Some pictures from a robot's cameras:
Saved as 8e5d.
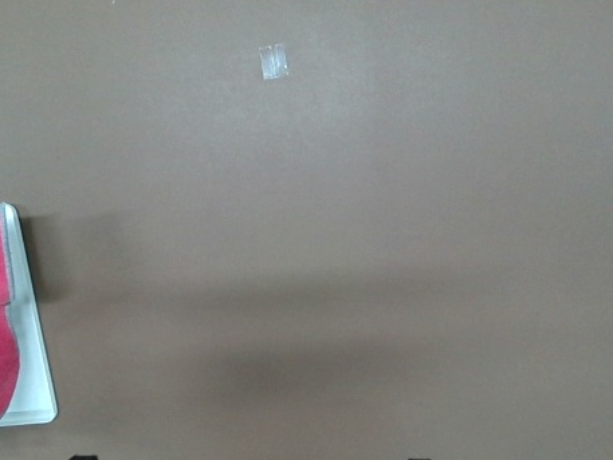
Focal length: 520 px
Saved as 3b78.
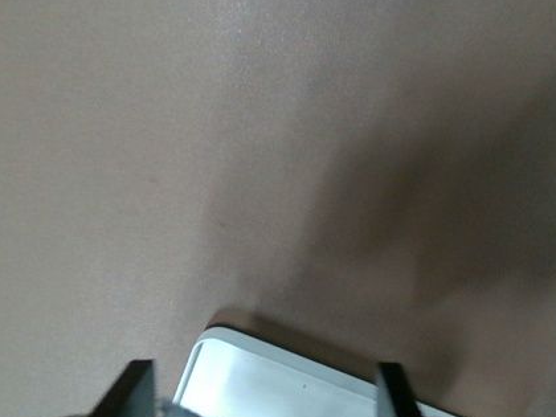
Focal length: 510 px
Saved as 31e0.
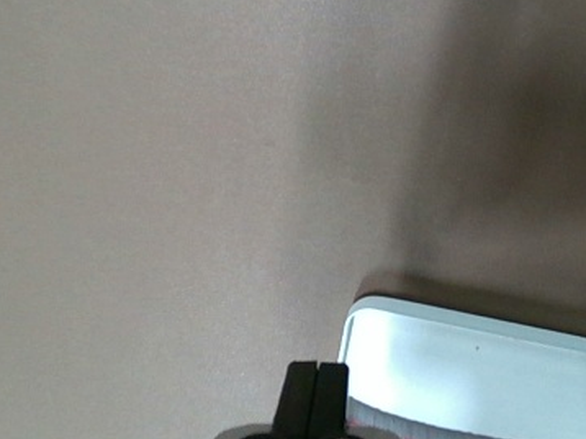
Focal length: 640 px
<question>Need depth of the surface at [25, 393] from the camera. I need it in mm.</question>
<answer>307 mm</answer>
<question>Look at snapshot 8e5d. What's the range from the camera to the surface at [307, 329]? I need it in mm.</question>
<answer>546 mm</answer>
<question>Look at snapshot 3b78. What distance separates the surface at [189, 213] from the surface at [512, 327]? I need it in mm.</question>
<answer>136 mm</answer>
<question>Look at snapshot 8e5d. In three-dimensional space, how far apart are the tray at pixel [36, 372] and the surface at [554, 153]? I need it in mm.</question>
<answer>587 mm</answer>
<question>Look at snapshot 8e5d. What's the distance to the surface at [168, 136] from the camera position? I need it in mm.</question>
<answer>522 mm</answer>
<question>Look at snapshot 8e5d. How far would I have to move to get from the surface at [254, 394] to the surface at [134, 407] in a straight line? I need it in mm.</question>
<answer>134 mm</answer>
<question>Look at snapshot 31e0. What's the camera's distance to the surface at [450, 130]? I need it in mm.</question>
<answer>204 mm</answer>
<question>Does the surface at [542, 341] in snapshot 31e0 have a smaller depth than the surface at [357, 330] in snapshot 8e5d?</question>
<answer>Yes</answer>
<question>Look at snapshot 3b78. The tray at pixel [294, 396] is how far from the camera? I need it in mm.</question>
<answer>228 mm</answer>
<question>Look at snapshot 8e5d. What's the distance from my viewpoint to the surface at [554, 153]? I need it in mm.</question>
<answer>529 mm</answer>
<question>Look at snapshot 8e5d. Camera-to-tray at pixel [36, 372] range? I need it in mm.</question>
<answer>544 mm</answer>
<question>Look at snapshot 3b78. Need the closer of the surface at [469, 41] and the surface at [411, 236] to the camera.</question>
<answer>The surface at [469, 41]</answer>
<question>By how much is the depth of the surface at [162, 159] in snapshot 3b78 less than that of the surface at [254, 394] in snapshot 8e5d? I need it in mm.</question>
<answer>358 mm</answer>
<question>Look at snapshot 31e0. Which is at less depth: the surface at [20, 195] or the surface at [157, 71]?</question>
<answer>The surface at [157, 71]</answer>
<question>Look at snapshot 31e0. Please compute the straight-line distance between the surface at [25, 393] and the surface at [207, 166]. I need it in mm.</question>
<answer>152 mm</answer>
